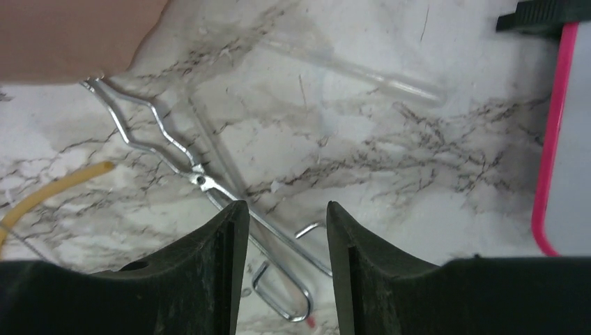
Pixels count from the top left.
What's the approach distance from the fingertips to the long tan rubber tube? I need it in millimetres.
53

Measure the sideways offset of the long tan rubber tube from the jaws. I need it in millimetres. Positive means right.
-132

